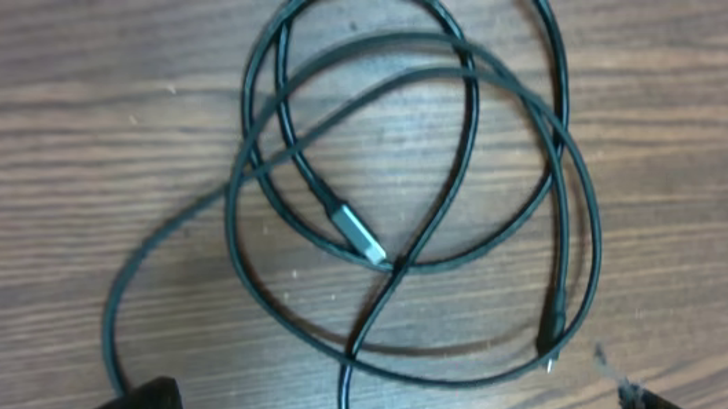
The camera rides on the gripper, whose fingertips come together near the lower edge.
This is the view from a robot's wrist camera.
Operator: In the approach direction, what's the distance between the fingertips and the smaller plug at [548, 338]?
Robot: Approximately 10.8 centimetres.
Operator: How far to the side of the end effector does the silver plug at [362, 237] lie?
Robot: Left: 1.8 centimetres.
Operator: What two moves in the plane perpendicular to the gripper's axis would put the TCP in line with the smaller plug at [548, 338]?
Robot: Right: 7.0 centimetres; down: 6.4 centimetres.
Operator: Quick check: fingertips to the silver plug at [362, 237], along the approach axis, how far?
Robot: Approximately 10.2 centimetres.
